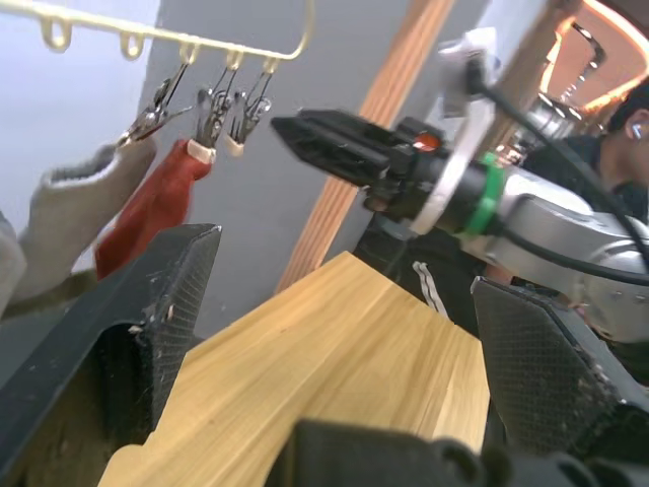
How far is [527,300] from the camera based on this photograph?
0.086 m

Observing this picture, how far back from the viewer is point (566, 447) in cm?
6.8

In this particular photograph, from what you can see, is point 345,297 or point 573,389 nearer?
point 573,389

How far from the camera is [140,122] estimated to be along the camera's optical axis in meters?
0.246

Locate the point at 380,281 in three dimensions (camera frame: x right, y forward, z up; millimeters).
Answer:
(93, 618, -60)

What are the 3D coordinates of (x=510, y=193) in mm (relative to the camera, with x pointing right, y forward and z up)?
(120, 249, 31)

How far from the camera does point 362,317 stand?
21.10 inches

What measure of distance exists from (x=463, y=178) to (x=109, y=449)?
23.4cm

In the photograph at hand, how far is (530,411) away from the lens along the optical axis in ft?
0.253

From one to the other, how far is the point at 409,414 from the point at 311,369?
0.111 m

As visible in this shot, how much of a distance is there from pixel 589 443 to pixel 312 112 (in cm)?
23.8

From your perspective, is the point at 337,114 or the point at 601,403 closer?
the point at 601,403

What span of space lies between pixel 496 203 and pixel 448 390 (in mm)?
277

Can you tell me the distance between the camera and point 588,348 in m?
0.070

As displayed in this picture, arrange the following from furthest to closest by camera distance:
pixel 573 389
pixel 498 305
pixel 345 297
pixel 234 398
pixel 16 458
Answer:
pixel 345 297 → pixel 234 398 → pixel 498 305 → pixel 573 389 → pixel 16 458

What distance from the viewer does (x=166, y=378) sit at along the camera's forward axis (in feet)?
0.234

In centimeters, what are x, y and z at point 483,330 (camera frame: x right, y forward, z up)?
(4.2, 10.2, -2.2)

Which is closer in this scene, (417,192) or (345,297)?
(417,192)

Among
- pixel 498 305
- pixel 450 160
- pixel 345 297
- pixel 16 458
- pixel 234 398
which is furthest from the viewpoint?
pixel 345 297

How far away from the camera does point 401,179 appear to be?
252mm

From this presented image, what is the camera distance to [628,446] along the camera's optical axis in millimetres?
61

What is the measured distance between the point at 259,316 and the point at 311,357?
0.277ft
